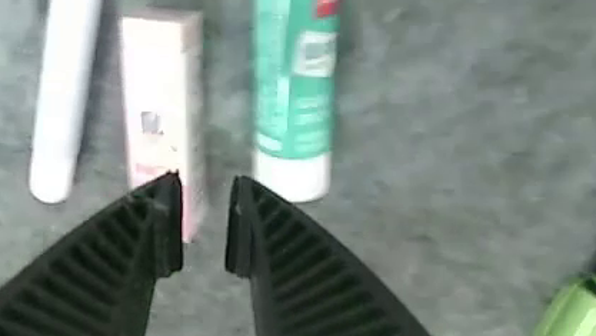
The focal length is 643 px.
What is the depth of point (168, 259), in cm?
12.2
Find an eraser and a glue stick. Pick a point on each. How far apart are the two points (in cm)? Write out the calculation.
Eraser: at (162, 101), depth ≈ 15.9 cm
Glue stick: at (298, 30), depth ≈ 15.0 cm
Offset across the image ≈ 3.7 cm
Depth offset = 15.9 - 15.0 = 0.9 cm
Straight-line distance = √(offset across the image² + depth offset²) = √(3.7² + 0.9²) = 3.8 cm
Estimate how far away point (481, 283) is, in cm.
19.8
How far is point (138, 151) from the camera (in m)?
0.164
